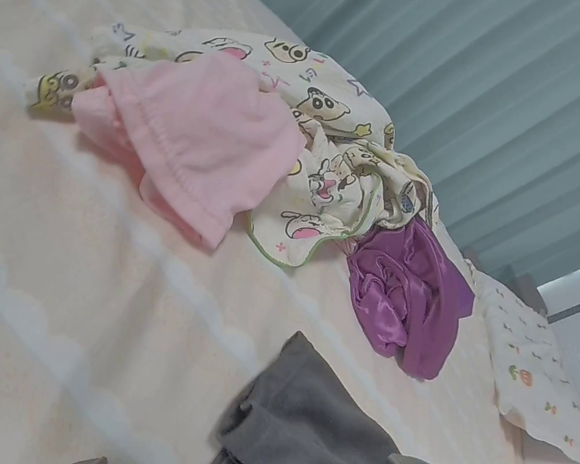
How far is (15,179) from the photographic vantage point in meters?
0.119

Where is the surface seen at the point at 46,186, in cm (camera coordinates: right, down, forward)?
(-12.3, -3.1, 13.0)

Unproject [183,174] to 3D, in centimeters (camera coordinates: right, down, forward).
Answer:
(-5.9, -3.5, 17.0)

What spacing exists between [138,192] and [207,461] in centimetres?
15.5

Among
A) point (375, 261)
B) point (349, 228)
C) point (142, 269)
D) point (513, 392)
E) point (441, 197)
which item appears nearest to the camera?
point (142, 269)

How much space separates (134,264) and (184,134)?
0.255ft

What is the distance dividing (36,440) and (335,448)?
0.160 meters

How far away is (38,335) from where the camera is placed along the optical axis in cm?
9.1

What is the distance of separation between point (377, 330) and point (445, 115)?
4.470 ft

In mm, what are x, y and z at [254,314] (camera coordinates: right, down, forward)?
(-22, 51, 185)

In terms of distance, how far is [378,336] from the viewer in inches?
10.71

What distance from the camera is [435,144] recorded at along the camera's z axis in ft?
4.500

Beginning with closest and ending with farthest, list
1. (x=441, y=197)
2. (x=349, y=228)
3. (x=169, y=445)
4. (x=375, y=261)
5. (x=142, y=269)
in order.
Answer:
(x=169, y=445) → (x=142, y=269) → (x=349, y=228) → (x=375, y=261) → (x=441, y=197)

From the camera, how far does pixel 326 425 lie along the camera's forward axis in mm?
156

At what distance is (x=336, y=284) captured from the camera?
11.02 inches

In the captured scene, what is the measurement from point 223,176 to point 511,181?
1.560m

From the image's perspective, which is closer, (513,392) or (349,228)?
(349,228)

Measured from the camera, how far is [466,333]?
62.9cm

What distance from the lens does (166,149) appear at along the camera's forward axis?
16.2 centimetres

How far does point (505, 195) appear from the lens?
4.367 feet

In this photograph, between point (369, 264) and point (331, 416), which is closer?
point (331, 416)

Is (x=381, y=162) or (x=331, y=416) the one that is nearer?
(x=331, y=416)

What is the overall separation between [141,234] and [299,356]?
11.4 cm
